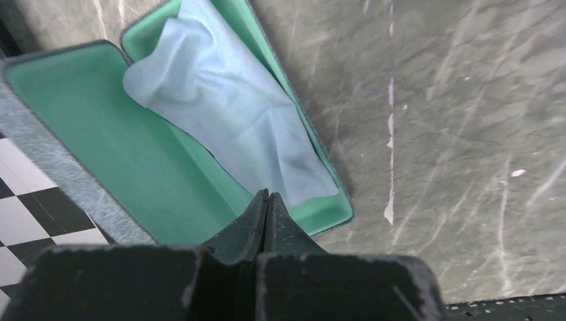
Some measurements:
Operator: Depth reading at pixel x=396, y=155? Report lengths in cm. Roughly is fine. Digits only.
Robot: 19
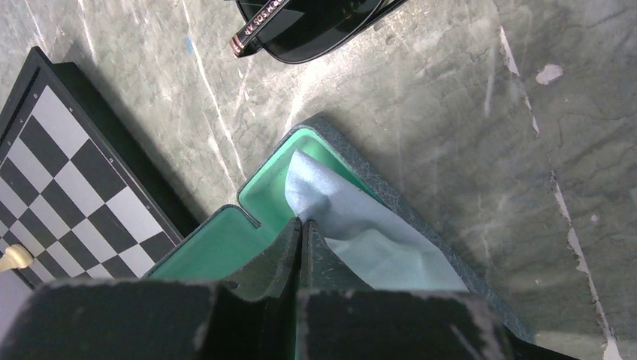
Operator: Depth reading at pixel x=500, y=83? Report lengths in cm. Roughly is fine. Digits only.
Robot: 12
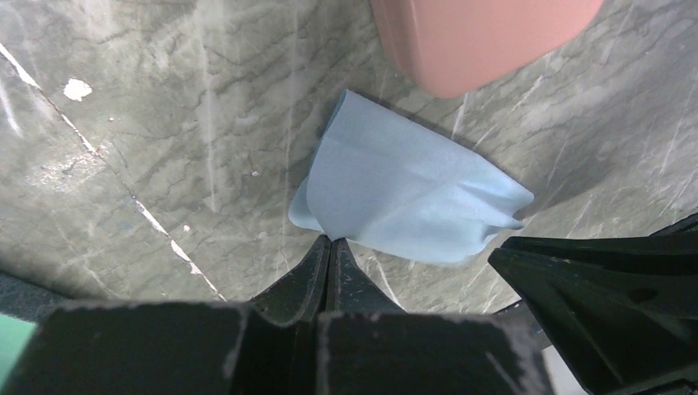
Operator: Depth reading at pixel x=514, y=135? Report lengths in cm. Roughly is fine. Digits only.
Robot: 18
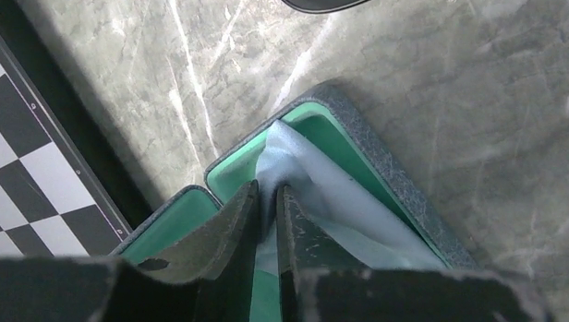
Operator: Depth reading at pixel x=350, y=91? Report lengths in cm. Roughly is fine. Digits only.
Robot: 14
